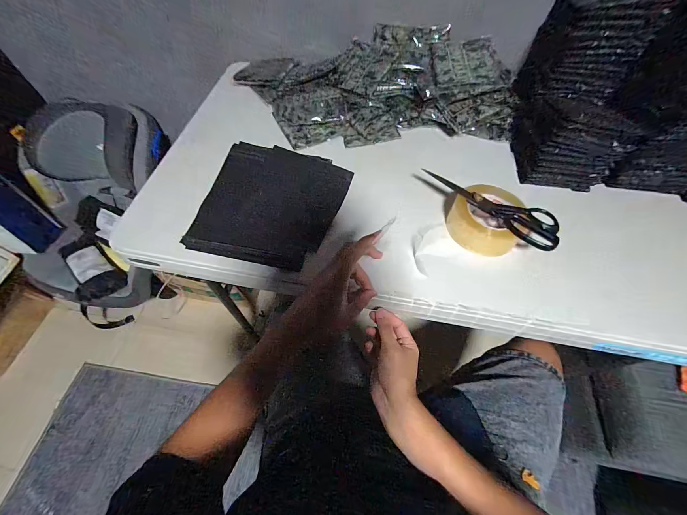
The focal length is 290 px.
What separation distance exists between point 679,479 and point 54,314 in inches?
80.99

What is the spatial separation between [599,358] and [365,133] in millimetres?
899

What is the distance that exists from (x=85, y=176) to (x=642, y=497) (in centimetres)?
193.9

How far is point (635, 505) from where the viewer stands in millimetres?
749

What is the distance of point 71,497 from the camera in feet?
2.920

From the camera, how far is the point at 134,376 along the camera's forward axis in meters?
1.020

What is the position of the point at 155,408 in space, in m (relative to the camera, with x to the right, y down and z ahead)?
(-0.660, 0.532, 1.017)

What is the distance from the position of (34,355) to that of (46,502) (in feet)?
1.926

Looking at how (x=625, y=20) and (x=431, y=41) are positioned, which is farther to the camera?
(x=431, y=41)

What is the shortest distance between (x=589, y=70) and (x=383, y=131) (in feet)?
1.307

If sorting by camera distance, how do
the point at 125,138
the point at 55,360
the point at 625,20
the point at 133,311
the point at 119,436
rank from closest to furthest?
the point at 625,20, the point at 125,138, the point at 119,436, the point at 133,311, the point at 55,360

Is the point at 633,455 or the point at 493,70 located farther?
the point at 633,455

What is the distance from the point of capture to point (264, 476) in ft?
1.235

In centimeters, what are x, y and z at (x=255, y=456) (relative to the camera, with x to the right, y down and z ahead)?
(-11.6, 26.3, 38.2)

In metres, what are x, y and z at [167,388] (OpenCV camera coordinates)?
(-0.636, 0.476, 1.046)

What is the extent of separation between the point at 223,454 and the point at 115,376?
36.50 inches

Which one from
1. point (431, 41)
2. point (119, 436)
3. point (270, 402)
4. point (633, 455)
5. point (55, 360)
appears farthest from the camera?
point (55, 360)

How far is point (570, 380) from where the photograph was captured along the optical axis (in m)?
0.889

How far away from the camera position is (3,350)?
105.9 cm

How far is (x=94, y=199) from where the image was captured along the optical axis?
3.557ft

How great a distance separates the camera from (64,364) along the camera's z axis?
131.8cm

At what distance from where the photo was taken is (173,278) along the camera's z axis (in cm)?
100.1

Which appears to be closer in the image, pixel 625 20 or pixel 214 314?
pixel 625 20
